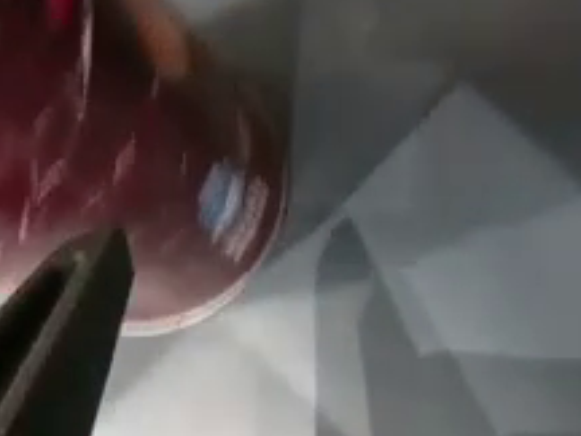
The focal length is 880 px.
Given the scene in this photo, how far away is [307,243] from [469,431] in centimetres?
6.2

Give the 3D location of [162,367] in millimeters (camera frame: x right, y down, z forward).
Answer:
(-31, 37, 220)

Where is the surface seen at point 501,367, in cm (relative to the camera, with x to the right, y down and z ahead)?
(5.1, 3.6, 20.4)

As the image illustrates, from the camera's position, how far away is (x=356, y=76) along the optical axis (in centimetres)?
23.4

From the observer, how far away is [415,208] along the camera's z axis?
0.723 ft

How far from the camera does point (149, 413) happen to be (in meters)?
0.218

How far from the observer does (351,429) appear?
0.207 metres

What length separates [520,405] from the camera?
20.1 centimetres

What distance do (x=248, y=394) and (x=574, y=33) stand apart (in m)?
0.125

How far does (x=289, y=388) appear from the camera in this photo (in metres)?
0.213

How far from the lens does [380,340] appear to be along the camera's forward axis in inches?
8.34

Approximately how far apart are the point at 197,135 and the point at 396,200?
0.226ft

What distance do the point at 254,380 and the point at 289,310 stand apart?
0.75 inches

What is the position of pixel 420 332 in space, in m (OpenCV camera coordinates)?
(0.032, 0.028, 0.211)

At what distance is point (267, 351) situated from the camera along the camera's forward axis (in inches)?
8.53

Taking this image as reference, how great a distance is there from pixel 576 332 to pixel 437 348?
0.112 feet

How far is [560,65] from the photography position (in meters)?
0.225

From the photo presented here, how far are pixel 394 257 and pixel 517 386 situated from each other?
4.4 cm
